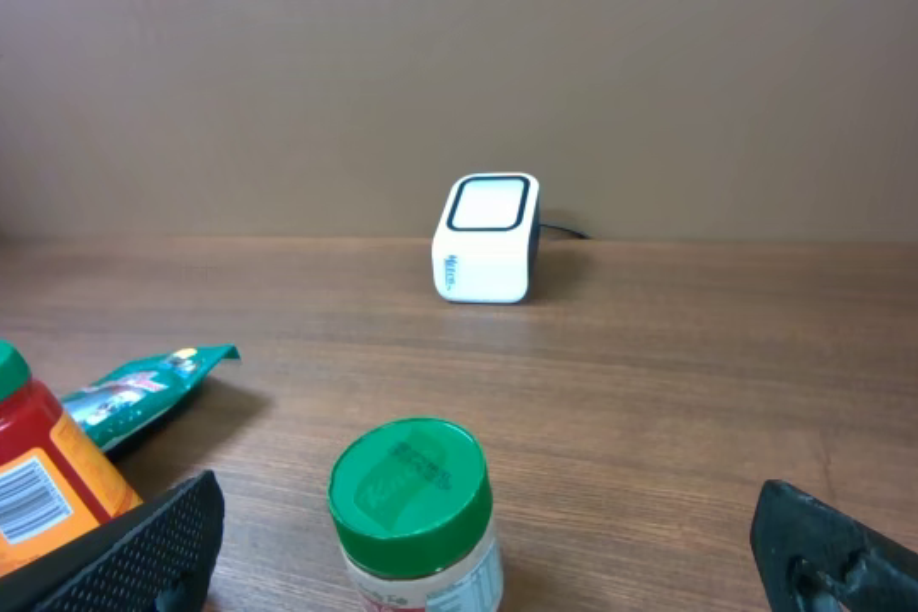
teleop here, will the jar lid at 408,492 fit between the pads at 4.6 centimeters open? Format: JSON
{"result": false}
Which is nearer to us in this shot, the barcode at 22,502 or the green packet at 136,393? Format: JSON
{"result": "barcode"}
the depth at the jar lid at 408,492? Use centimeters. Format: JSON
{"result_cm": 21.5}
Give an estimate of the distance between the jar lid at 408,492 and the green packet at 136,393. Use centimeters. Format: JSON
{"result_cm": 25.6}
